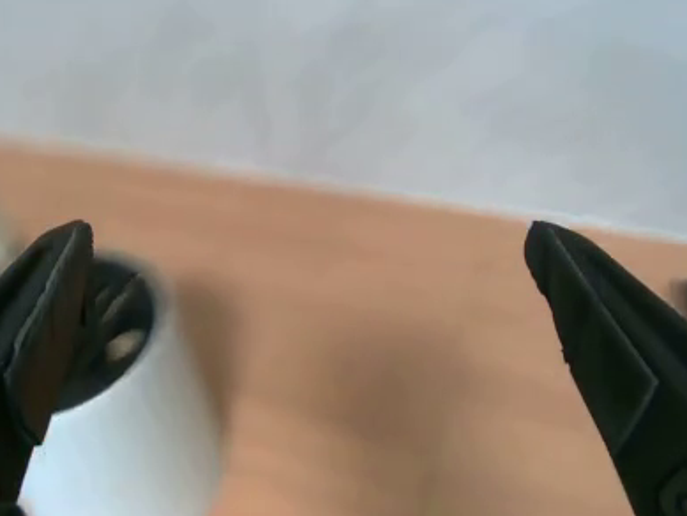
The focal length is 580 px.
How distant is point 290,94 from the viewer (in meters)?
0.74

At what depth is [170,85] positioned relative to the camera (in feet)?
2.57

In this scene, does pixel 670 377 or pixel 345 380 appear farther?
pixel 345 380

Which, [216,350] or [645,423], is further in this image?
[216,350]

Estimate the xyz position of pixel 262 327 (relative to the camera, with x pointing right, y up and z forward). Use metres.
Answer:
(-0.089, -0.075, 0.622)

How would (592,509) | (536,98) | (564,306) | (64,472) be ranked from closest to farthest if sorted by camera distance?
(564,306), (64,472), (592,509), (536,98)

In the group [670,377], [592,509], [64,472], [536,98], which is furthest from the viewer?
[536,98]

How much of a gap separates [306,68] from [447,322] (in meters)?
0.35

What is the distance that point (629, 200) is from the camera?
706mm

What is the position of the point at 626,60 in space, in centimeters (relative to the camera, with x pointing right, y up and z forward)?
(27.6, 19.5, 60.6)

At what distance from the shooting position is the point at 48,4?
0.75 metres

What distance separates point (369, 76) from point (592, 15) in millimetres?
233

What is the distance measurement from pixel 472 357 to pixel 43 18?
2.378 ft

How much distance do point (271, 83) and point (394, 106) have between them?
161 mm

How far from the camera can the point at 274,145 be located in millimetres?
798

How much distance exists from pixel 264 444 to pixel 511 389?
233mm

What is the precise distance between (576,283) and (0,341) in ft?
0.32

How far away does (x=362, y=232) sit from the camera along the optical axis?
0.74 m

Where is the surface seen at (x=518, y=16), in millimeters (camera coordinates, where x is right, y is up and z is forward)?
(173, 243, 603)

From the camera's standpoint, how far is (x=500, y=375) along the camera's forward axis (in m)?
0.57

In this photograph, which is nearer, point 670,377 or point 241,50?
point 670,377

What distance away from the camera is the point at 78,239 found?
0.11 m

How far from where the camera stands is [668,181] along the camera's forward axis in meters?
0.68
